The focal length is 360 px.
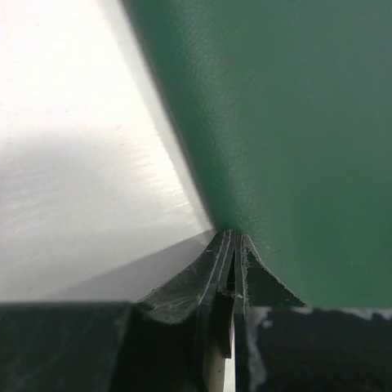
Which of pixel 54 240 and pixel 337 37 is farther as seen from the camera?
pixel 337 37

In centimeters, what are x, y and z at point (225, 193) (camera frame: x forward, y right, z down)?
(15.6, 1.4, -0.1)

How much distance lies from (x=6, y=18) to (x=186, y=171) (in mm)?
77

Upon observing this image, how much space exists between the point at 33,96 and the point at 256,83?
9.5cm

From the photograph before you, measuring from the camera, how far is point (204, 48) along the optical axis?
151mm

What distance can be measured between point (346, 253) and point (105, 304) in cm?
19.5

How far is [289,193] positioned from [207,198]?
0.157 feet

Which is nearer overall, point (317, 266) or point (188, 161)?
point (188, 161)

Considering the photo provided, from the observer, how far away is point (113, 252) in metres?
0.132

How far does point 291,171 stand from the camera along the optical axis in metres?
0.179

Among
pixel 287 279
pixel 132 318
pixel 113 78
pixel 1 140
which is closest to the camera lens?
pixel 132 318

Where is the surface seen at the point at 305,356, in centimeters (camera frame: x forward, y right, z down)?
(3.0, 0.9, 1.4)

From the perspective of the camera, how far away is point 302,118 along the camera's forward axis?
18.5cm

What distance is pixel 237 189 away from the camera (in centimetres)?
15.9

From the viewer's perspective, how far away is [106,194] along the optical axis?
0.132m

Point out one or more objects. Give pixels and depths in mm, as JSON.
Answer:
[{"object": "placemat", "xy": [304, 122], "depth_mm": 186}]

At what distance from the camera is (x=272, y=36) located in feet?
0.572

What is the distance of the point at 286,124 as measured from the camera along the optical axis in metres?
0.178
